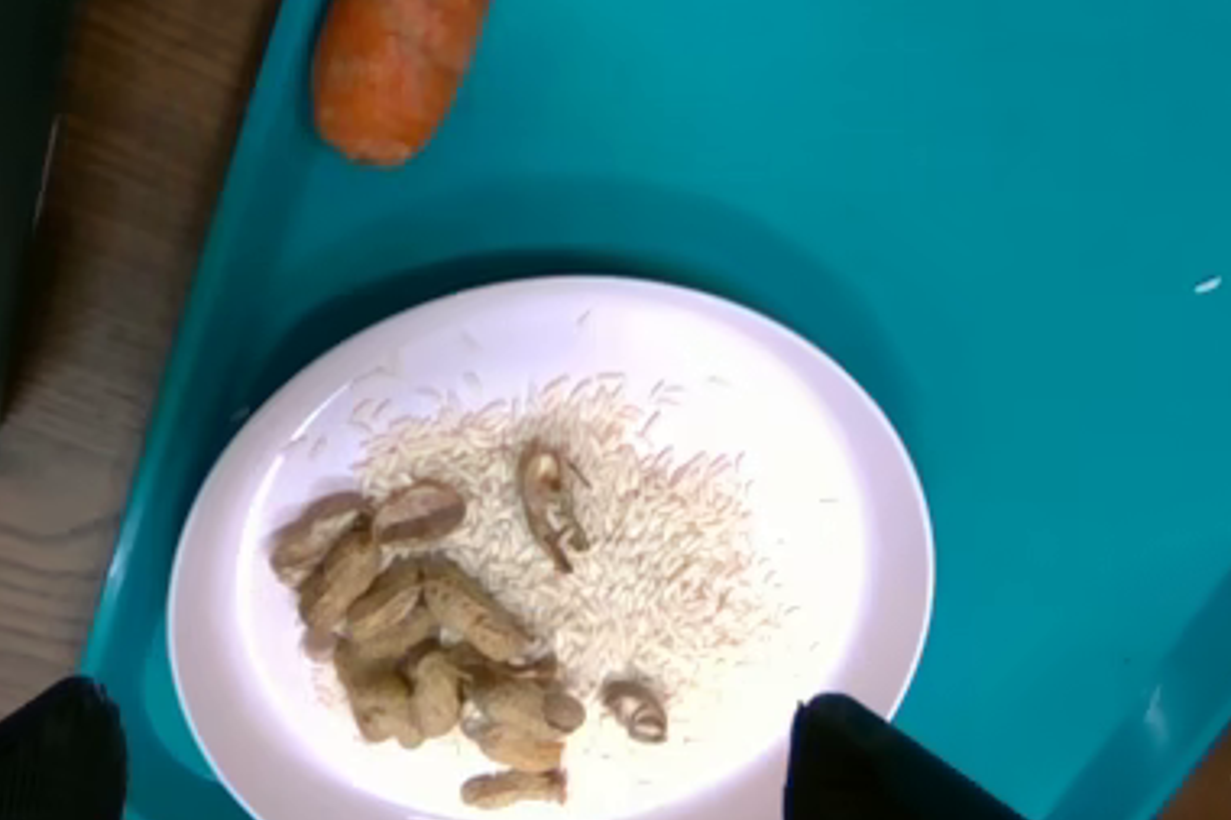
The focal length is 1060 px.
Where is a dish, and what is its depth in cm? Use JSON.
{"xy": [510, 341], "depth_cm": 23.8}
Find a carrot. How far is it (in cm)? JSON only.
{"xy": [403, 30], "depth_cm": 19.1}
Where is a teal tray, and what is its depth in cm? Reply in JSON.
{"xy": [905, 85], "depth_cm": 22.7}
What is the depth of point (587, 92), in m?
0.223
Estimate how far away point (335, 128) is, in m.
0.205
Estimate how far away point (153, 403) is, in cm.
24.7
